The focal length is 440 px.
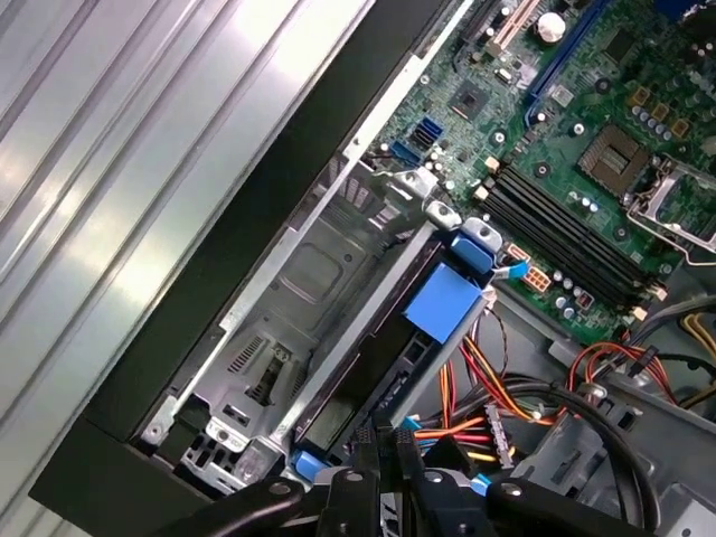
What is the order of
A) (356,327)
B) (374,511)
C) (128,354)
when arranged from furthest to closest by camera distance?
(356,327)
(128,354)
(374,511)

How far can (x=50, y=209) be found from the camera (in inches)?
12.50

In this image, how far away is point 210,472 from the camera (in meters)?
0.162

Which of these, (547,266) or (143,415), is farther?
(547,266)

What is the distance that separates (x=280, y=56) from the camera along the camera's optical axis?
0.320 metres

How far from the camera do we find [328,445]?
17.9 centimetres

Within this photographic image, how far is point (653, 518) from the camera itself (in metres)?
0.214

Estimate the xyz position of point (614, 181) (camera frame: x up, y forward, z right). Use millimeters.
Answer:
(67, 316, 185)

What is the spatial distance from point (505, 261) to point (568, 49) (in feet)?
0.513

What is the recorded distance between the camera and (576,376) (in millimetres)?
324

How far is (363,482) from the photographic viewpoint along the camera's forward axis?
104 mm

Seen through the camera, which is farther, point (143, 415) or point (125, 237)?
point (125, 237)

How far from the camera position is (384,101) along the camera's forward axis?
15.9 cm

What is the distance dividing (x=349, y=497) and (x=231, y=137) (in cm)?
28.5

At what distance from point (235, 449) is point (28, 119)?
295 millimetres

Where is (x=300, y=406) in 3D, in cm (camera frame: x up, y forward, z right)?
(-5.3, 17.8, -2.3)

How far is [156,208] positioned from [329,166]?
0.213m

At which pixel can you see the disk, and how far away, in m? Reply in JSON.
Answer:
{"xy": [386, 337], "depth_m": 0.178}
